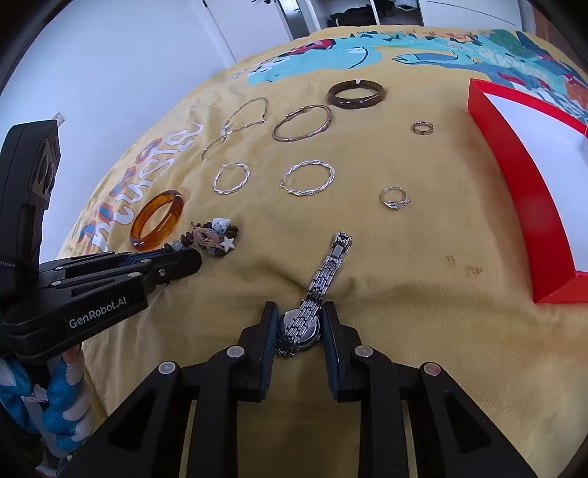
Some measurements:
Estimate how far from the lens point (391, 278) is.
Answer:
about 0.104 meters
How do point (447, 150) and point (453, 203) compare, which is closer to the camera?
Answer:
point (453, 203)
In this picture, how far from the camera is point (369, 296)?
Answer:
about 0.103 meters
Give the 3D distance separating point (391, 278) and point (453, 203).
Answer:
about 0.066 meters
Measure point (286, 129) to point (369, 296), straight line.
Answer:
about 0.200 meters
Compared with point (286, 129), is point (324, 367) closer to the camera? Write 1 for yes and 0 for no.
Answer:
1
